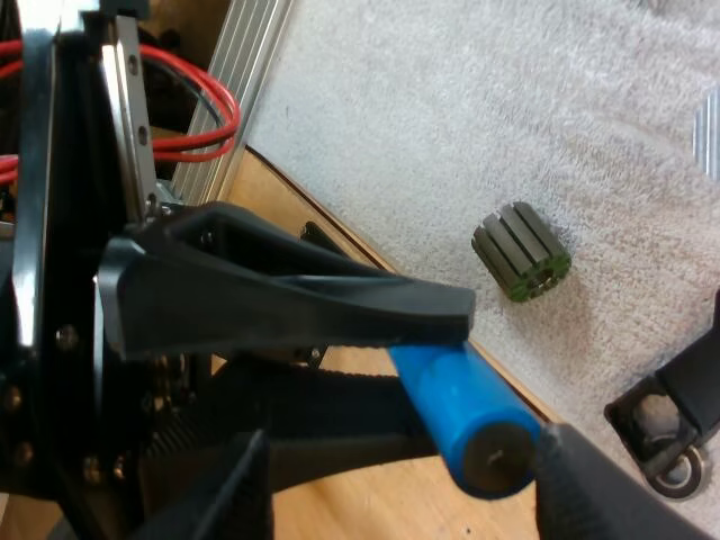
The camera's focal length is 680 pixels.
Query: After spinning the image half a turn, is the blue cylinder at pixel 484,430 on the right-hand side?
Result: no
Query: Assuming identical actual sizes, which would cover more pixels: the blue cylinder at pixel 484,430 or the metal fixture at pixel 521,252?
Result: the blue cylinder
